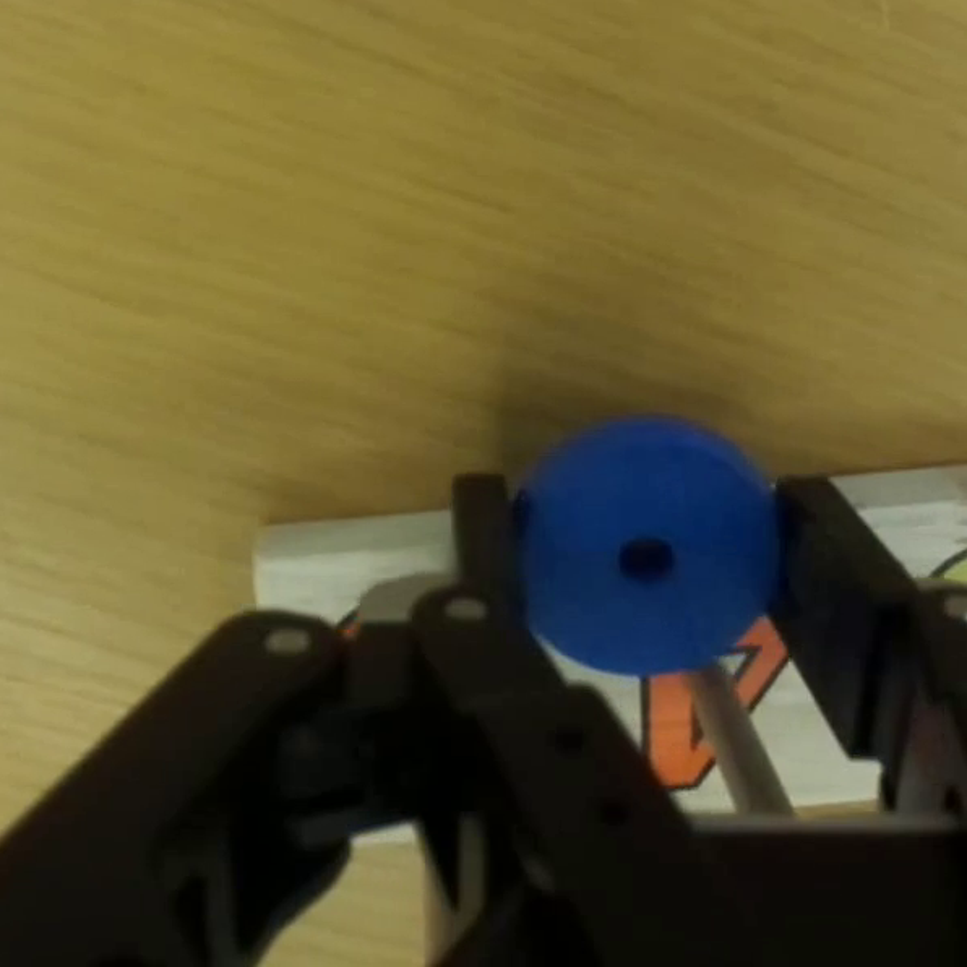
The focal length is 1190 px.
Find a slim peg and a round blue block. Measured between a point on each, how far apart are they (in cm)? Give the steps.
Slim peg: at (739, 748), depth ≈ 15.6 cm
Round blue block: at (651, 505), depth ≈ 15.8 cm
Difference in the image plane ≈ 3.4 cm
Depth difference = 15.8 − 15.6 = 0.2 cm
Straight-line distance = √(difference in the image plane² + depth difference²) = √(3.4² + 0.2²) = 3.4 cm
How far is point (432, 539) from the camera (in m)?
0.177
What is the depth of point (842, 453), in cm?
18.2
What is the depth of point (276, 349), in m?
0.173
